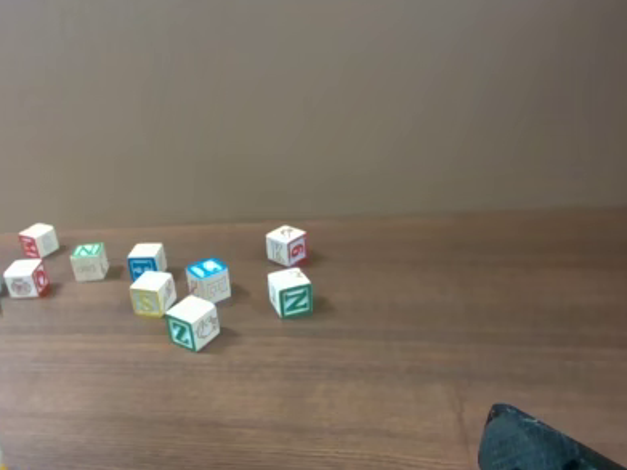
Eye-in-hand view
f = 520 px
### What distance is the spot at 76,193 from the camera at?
About 634 millimetres.

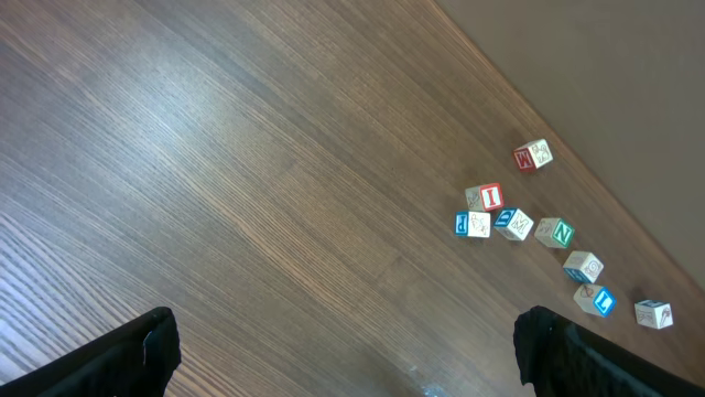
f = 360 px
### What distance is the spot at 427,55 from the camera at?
About 466 millimetres.

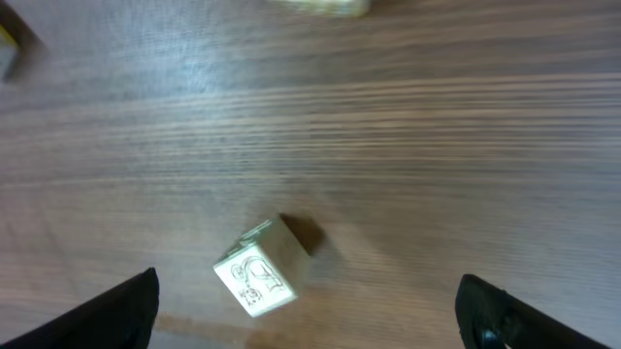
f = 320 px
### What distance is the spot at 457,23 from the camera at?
About 121 millimetres.

